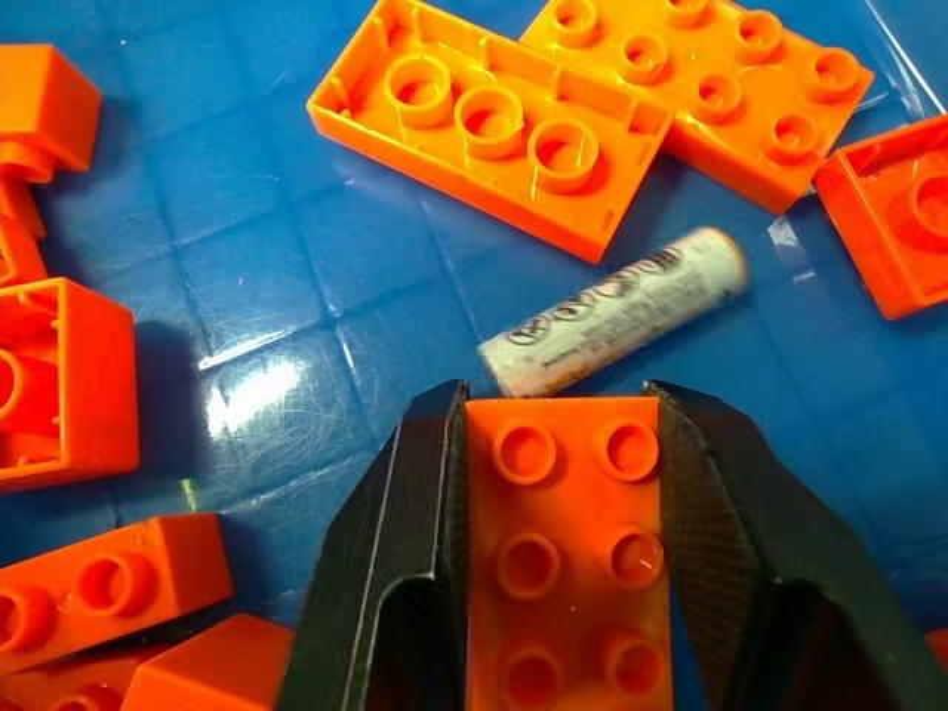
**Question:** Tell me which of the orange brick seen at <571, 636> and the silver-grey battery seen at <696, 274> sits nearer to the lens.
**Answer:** It's the orange brick.

